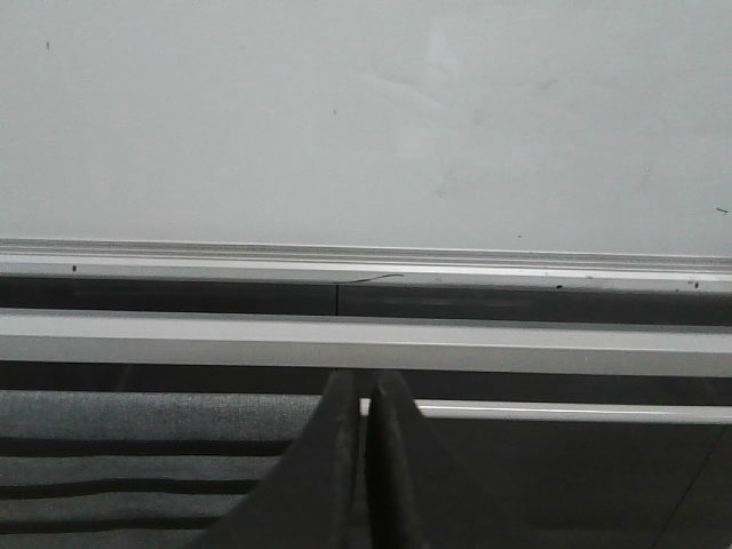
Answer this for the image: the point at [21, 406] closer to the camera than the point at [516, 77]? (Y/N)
N

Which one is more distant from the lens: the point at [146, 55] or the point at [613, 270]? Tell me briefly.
It's the point at [613, 270].

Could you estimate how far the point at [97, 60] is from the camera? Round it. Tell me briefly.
I'd say 8 inches.

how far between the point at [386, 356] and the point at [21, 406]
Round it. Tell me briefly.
My estimate is 7 inches.

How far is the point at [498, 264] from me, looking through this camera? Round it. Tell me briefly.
Approximately 10 inches.

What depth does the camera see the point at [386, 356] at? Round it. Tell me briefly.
Its depth is about 11 inches.

